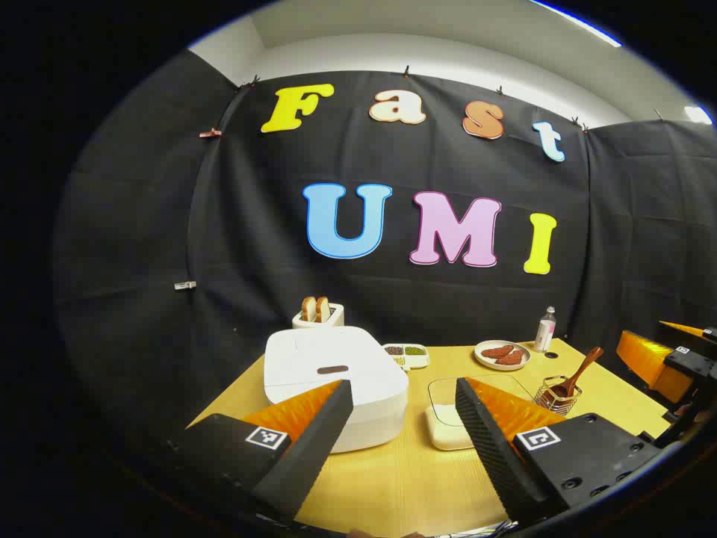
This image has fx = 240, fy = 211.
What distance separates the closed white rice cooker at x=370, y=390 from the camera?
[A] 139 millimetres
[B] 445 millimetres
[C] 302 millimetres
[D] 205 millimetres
[C] 302 millimetres

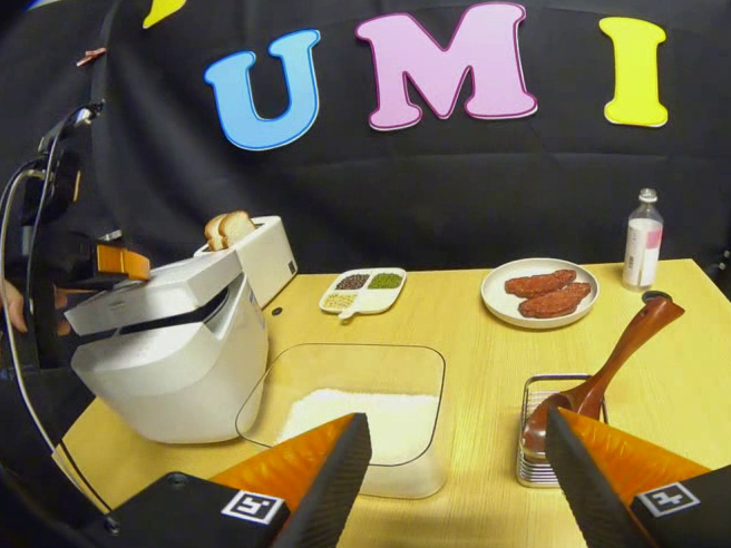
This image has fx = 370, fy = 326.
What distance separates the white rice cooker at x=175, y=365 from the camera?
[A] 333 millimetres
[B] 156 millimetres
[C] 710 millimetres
[A] 333 millimetres

